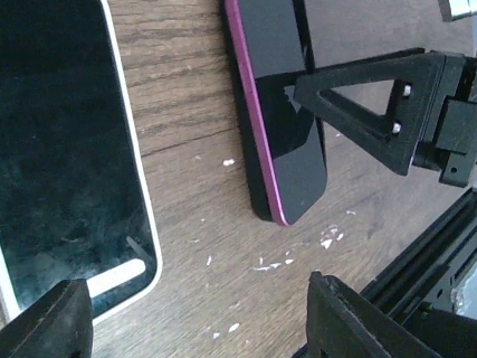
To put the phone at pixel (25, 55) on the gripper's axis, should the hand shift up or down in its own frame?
Up
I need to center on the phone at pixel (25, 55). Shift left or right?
Left
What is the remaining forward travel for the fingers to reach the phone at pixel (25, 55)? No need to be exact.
10 centimeters
